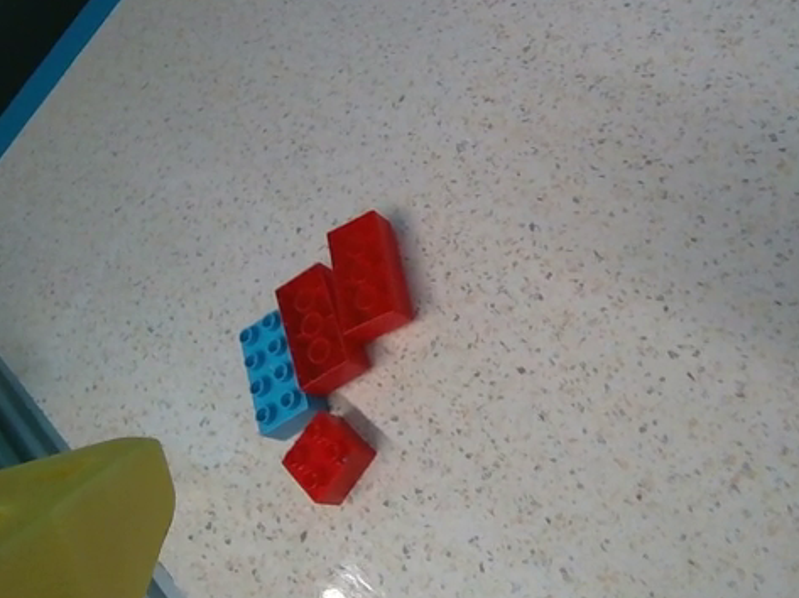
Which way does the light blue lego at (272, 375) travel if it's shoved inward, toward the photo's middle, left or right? Right.
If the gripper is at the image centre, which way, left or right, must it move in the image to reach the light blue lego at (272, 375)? Left.
